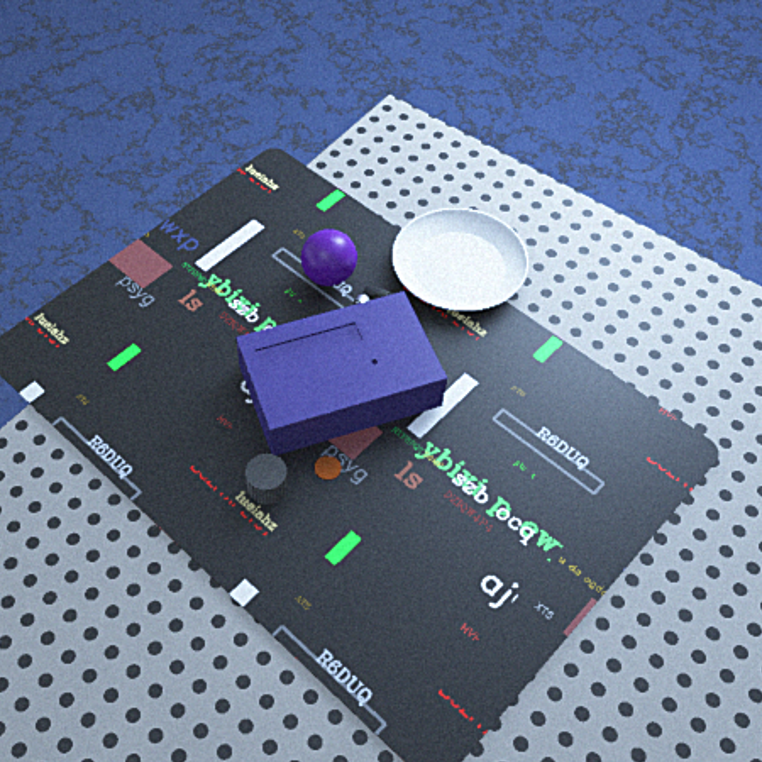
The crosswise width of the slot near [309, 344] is 22 mm.
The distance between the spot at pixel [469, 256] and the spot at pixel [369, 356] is 199 mm.
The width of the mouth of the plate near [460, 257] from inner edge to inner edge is 135 mm.
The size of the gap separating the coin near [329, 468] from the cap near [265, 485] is 27 mm.
